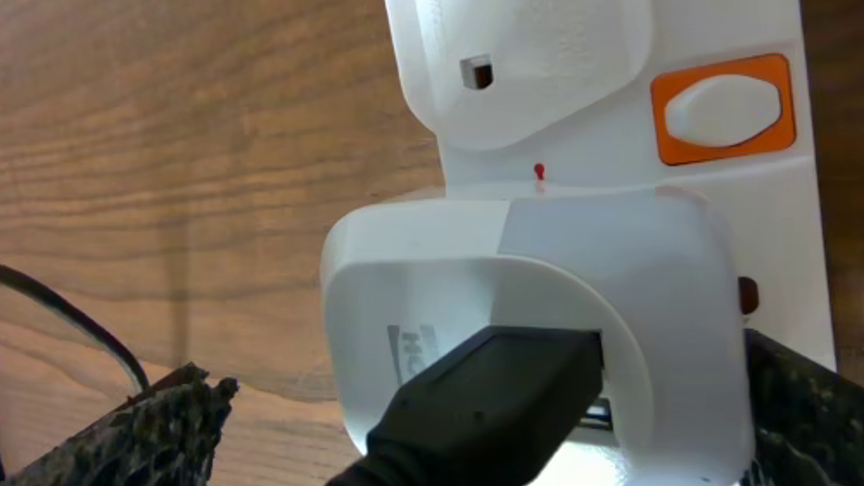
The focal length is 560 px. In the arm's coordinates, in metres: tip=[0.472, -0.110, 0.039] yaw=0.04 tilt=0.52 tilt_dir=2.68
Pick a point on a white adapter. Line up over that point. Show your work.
White adapter: at (595, 12)
Where the gripper would land: (535, 301)
Offset right in the picture ≈ 0.019 m
Offset up in the picture ≈ 0.064 m
Picture right, in the arm's axes = (cos(yaw), sin(yaw)) = (cos(0.04), sin(0.04)) = (0.999, 0.040)
Picture up, in the arm's axes = (-sin(yaw), cos(yaw)) = (-0.040, 0.999)
Move = offset right × picture right + offset up × picture up = 0.019 × (0.999, 0.040) + 0.064 × (-0.040, 0.999) = (0.016, 0.065) m
Target = tip + move = (0.472, -0.110) + (0.016, 0.065) = (0.488, -0.045) m
Distance to move = √(0.016² + 0.065²) = 0.067 m
Lined up already (within 0.02 m)? 0.067 ≥ 0.02, so no
